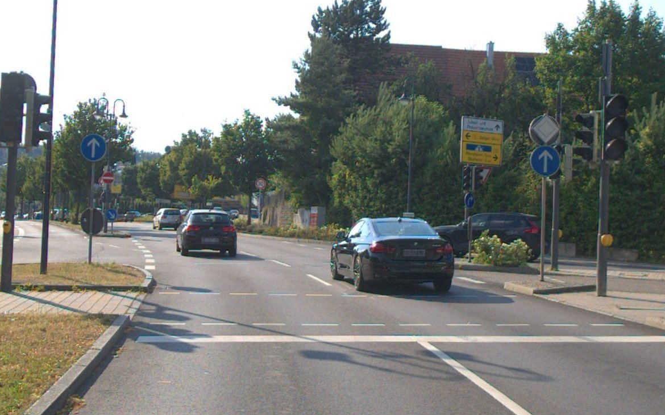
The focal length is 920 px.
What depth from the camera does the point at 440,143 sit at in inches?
1633

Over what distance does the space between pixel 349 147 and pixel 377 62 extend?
16685 millimetres

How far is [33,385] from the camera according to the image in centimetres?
710

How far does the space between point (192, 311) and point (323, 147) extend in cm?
4275

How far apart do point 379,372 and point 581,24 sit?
164ft

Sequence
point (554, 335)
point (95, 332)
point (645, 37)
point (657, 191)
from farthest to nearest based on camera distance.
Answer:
point (645, 37)
point (657, 191)
point (554, 335)
point (95, 332)

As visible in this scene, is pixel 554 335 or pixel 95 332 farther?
pixel 554 335

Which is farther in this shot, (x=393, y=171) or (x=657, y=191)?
(x=393, y=171)

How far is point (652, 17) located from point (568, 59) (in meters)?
5.78

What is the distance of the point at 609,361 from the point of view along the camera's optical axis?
31.7ft

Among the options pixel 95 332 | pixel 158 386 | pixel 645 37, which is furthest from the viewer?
pixel 645 37

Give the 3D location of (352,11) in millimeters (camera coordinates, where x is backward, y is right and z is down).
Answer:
(-64728, 1360, -13163)

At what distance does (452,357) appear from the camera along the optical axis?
31.7 ft

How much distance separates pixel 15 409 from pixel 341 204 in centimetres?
4226

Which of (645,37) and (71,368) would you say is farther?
(645,37)

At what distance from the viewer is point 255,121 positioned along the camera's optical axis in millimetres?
55416

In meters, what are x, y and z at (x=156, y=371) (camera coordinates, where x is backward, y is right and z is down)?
(-8.50, -1.65, 1.45)

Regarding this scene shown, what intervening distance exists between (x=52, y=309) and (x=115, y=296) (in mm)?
2141

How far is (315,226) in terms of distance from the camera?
45.3 metres

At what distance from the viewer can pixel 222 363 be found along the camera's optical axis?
9.01 m

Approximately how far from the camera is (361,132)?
154 feet

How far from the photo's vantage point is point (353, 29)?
63.6 m

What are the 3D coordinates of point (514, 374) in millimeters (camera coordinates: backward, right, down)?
(-8837, 1722, 1513)
